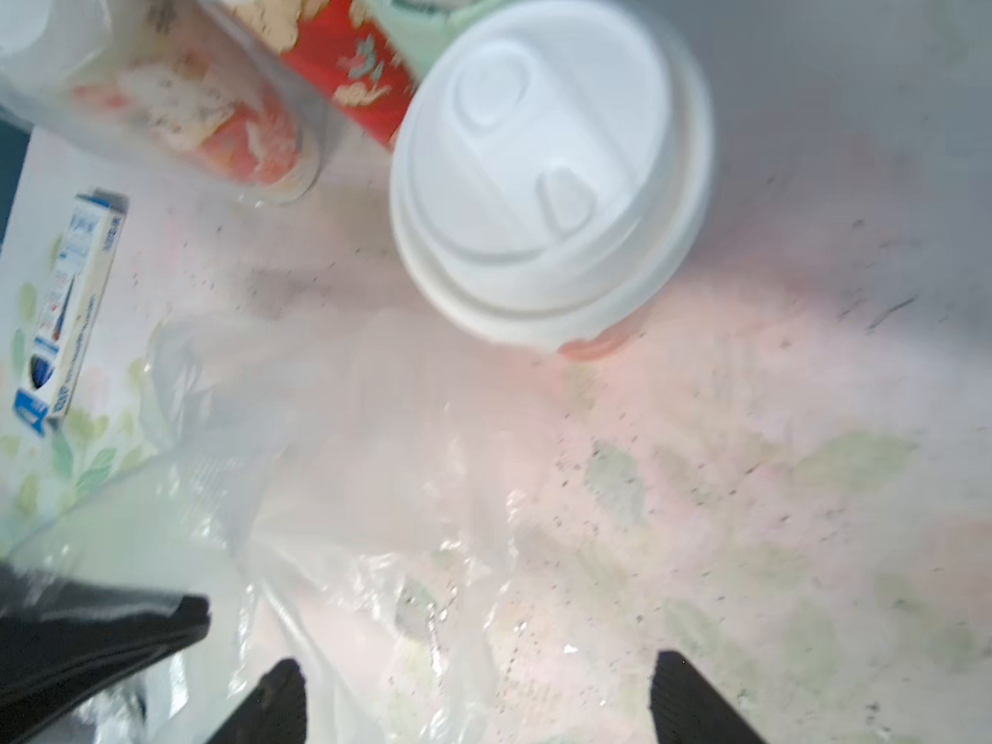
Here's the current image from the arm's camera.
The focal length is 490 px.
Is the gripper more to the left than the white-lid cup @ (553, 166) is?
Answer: Yes.
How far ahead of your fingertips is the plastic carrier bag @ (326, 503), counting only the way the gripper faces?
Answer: 21.8 cm.
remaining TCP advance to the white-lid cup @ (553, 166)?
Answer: 7.5 cm.
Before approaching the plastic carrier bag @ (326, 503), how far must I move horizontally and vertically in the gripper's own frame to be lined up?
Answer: Left 10.2 cm and down 13.2 cm.
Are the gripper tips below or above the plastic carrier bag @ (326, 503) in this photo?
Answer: Below.
